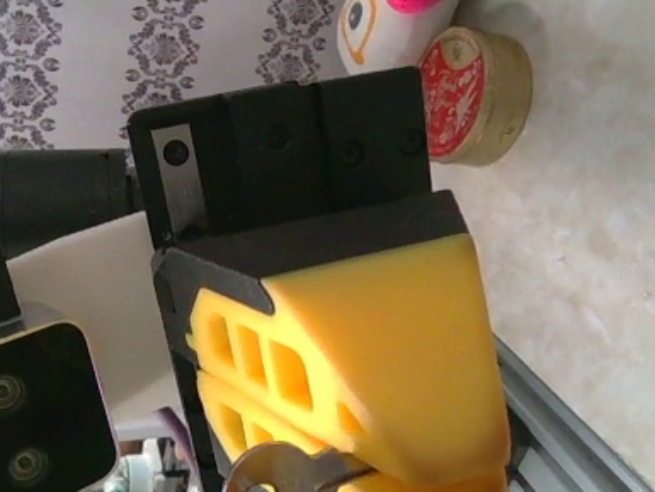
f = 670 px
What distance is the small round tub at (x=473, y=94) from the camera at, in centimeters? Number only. 48.3
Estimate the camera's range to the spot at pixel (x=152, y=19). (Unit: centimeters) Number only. 64.7
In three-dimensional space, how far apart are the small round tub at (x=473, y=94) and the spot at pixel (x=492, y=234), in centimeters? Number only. 10.3
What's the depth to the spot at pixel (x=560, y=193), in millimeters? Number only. 458
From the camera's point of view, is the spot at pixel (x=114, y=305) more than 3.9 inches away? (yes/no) Yes
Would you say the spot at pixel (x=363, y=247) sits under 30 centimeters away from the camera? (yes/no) Yes
